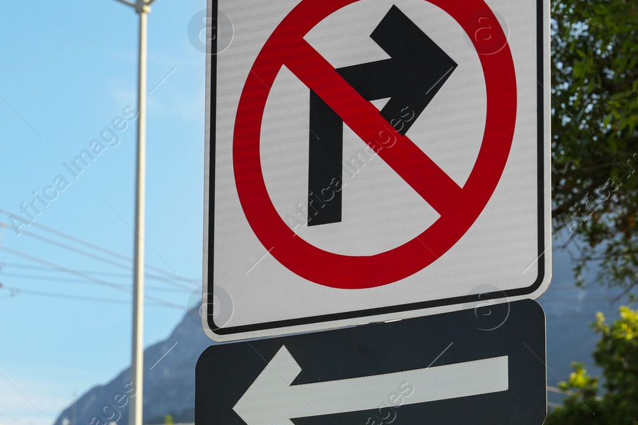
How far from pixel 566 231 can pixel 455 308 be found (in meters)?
5.94

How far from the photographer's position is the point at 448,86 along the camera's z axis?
5.22ft

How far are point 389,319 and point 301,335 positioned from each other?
15 cm

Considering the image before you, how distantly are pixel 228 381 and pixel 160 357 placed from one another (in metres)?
6.23

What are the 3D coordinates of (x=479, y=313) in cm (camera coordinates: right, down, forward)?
(24, 15, 151)

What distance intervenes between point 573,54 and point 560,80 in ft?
0.70

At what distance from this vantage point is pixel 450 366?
4.94 ft

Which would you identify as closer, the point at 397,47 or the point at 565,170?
the point at 397,47

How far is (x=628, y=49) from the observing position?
5390 mm

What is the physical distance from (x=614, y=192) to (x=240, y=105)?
5.76 metres

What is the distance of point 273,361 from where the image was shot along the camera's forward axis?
164 centimetres

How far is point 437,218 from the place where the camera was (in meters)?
1.57

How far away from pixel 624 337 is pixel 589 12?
16.4 metres

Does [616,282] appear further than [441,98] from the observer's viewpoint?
Yes

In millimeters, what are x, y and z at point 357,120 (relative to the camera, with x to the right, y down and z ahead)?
(63, -149, 1642)

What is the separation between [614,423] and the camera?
19451 millimetres

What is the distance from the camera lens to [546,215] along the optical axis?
1.49 m

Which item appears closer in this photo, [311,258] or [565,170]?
[311,258]

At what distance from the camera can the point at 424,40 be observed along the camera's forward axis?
1637mm

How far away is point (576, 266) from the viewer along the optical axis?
718 centimetres

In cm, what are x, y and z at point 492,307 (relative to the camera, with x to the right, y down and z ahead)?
(26, 14, 150)
